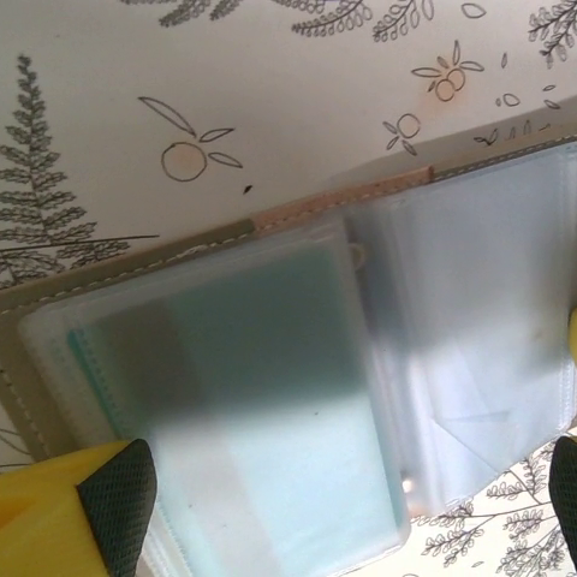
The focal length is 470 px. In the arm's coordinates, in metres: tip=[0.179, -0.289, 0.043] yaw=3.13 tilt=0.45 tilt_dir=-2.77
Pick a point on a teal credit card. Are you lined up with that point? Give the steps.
Teal credit card: pixel (279, 409)
Where the gripper would land: (318, 414)
Error right in the image ≈ -0.009 m
Error up in the image ≈ 0.003 m
Image right, in the arm's axes = (cos(yaw), sin(yaw)) = (cos(3.13), sin(3.13)) = (-1.000, 0.012)
Image up, in the arm's axes = (-sin(yaw), cos(yaw)) = (-0.012, -1.000)
Move = error right * image right + error up * image up = -0.009 * (-1.000, 0.012) + 0.003 * (-0.012, -1.000) = (0.009, -0.003) m
Goal = tip + move = (0.179, -0.289) + (0.009, -0.003) = (0.188, -0.292) m
Length of the move = sqrt(0.009^2 + (-0.003)^2) = 0.009 m
Lined up (within 0.02 m)? 0.009 < 0.02, so yes
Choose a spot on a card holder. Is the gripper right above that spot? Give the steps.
Card holder: pixel (543, 144)
Where the gripper would land: (318, 414)
Error right in the image ≈ 0.068 m
Error up in the image ≈ 0.060 m
Image right, in the arm's axes = (cos(yaw), sin(yaw)) = (cos(3.13), sin(3.13)) = (-1.000, 0.012)
Image up, in the arm's axes = (-sin(yaw), cos(yaw)) = (-0.012, -1.000)
Move = error right * image right + error up * image up = 0.068 * (-1.000, 0.012) + 0.060 * (-0.012, -1.000) = (-0.069, -0.059) m
Goal = tip + move = (0.179, -0.289) + (-0.069, -0.059) = (0.110, -0.348) m
Length of the move = sqrt((-0.069)^2 + (-0.059)^2) = 0.091 m
Lined up (within 0.02 m)? 0.091 >= 0.02, so no
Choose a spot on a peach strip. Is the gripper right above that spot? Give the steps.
Peach strip: pixel (339, 202)
Where the gripper would land: (318, 414)
Error right in the image ≈ 0.010 m
Error up in the image ≈ 0.048 m
Image right, in the arm's axes = (cos(yaw), sin(yaw)) = (cos(3.13), sin(3.13)) = (-1.000, 0.012)
Image up, in the arm's axes = (-sin(yaw), cos(yaw)) = (-0.012, -1.000)
Move = error right * image right + error up * image up = 0.010 * (-1.000, 0.012) + 0.048 * (-0.012, -1.000) = (-0.011, -0.048) m
Goal = tip + move = (0.179, -0.289) + (-0.011, -0.048) = (0.168, -0.337) m
Length of the move = sqrt((-0.011)^2 + (-0.048)^2) = 0.049 m
Lined up (within 0.02 m)? 0.049 >= 0.02, so no
